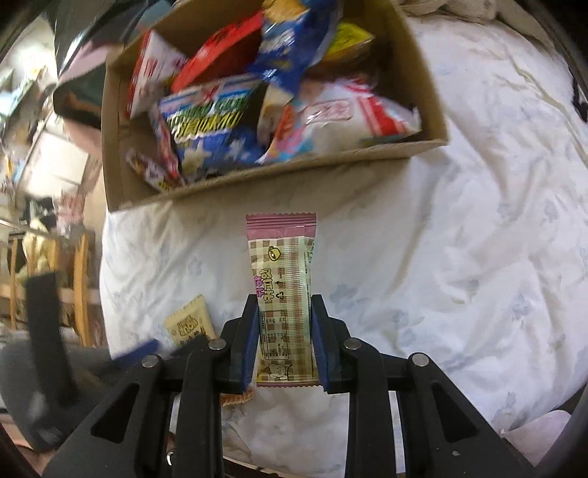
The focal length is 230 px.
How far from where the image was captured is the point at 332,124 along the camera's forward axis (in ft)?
0.418

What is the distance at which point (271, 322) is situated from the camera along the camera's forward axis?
0.108 meters

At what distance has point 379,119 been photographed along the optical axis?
0.110m

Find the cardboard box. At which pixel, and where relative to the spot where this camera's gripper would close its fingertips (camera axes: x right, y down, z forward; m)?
(279, 168), offset (-0.004, -0.079, -0.007)

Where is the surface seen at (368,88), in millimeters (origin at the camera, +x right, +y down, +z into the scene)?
(54, -100, 113)

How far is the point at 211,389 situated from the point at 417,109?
0.179 m

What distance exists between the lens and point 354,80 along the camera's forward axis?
12.2 centimetres

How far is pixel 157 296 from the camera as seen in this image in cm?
23.8

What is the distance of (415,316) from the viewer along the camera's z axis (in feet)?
0.471

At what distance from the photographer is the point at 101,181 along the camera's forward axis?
1.427 metres

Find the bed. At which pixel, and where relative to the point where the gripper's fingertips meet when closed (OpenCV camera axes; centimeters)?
(459, 257), offset (13.5, -2.6, 0.8)

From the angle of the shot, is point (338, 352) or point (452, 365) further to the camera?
point (452, 365)

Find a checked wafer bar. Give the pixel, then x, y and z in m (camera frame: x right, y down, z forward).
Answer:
(282, 294), at (-0.001, 0.025, 0.110)

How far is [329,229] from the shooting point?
0.600 ft

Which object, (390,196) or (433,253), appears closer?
(433,253)

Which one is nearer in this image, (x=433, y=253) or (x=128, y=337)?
(x=433, y=253)

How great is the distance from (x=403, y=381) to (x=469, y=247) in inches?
5.40

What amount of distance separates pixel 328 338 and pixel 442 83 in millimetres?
271

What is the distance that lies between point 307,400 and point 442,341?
0.387 ft

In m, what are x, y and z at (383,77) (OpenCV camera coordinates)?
(0.087, -0.148, 0.145)
